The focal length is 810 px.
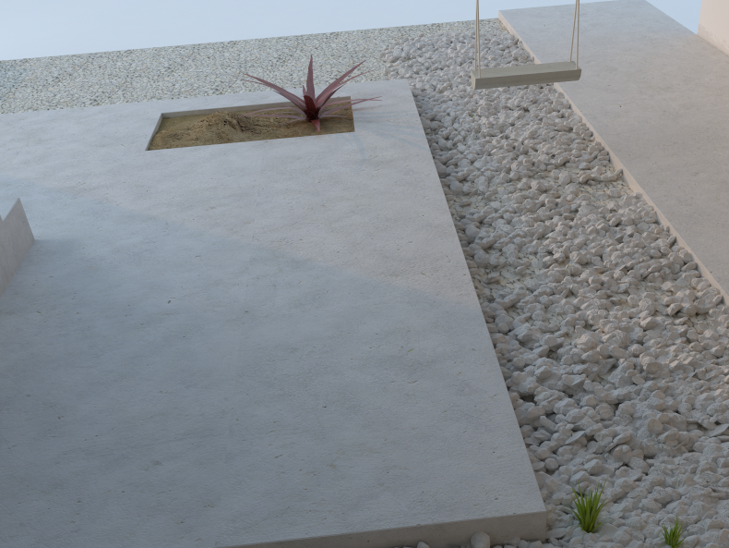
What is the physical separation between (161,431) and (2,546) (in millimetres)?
485

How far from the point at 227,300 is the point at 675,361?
57.5 inches

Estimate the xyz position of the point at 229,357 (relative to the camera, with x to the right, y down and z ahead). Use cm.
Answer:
(-41, 25, 250)

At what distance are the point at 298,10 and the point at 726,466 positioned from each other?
870cm

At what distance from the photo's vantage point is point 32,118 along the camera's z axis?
4.64 meters

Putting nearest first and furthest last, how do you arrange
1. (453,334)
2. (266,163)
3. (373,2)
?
(453,334) → (266,163) → (373,2)

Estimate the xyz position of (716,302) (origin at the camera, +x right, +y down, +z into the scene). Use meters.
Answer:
(1.18, 0.09, 2.69)

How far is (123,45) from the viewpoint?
8.99 metres

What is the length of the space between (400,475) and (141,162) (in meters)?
2.49

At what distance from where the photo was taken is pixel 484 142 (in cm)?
405

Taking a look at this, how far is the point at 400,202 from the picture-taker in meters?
3.35

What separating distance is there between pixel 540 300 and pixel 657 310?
39cm

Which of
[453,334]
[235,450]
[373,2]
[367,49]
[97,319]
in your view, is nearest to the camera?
[235,450]

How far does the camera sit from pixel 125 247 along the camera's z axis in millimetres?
3203

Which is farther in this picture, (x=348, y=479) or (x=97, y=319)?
(x=97, y=319)

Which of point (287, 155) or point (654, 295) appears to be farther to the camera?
point (287, 155)

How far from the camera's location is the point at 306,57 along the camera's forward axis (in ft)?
18.7

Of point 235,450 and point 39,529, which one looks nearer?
point 39,529

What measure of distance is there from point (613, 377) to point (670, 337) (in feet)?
1.00

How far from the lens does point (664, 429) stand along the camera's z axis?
215 cm

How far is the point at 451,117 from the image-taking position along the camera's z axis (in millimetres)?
4378

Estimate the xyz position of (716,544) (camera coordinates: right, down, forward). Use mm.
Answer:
(812, 620, 1788)

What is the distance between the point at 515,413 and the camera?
226cm
